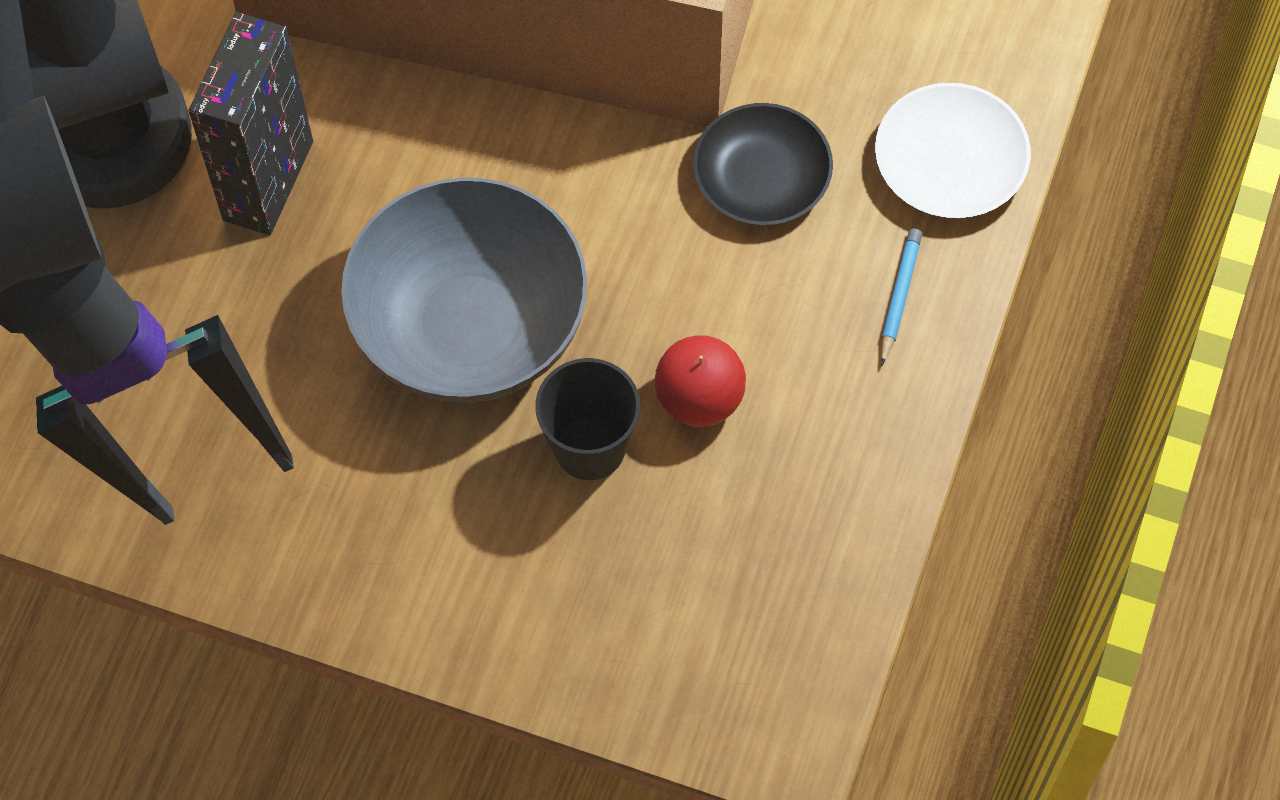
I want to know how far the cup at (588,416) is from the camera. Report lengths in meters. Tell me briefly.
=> Estimated at 2.01 m.
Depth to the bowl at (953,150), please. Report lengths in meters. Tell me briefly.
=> Maybe 2.10 m.
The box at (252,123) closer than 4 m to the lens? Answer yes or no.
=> Yes
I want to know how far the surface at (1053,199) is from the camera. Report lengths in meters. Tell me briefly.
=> Maybe 3.15 m.
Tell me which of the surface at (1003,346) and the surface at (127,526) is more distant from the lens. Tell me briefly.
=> The surface at (1003,346) is the more distant one.
